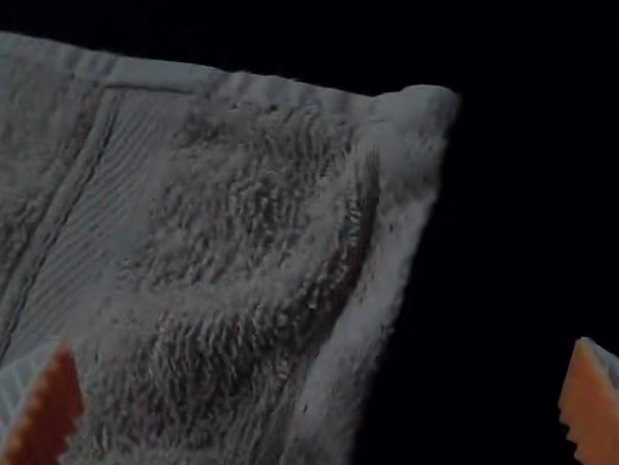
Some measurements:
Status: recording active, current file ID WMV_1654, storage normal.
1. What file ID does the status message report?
WMV_1654
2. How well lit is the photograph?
It is very dimly lit.
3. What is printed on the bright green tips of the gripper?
The tips are orange, with no visible print.
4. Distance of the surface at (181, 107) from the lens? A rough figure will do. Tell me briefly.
Roughly 16 centimeters from the viewpoint.
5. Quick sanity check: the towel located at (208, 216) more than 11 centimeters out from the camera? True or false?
True
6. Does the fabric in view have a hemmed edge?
Yes, the fabric has a hem along its edge.
